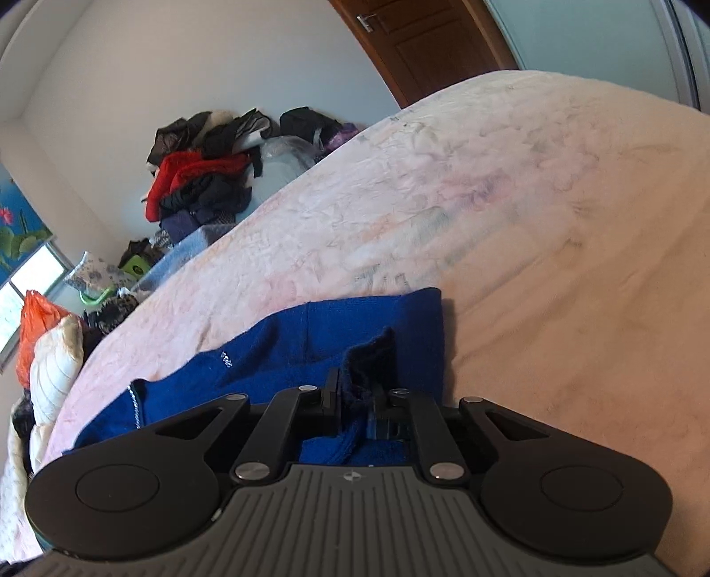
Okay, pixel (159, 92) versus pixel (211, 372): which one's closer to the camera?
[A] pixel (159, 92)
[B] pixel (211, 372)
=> [B] pixel (211, 372)
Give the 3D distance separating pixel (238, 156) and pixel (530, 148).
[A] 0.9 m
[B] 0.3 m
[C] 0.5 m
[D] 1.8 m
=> [D] 1.8 m
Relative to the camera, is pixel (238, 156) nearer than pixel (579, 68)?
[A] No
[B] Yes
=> [A] No
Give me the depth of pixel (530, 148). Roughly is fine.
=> 0.2 m
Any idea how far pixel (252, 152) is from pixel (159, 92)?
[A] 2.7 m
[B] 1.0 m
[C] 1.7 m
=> [B] 1.0 m
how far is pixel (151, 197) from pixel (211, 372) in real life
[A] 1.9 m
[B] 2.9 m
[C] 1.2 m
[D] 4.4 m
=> [A] 1.9 m
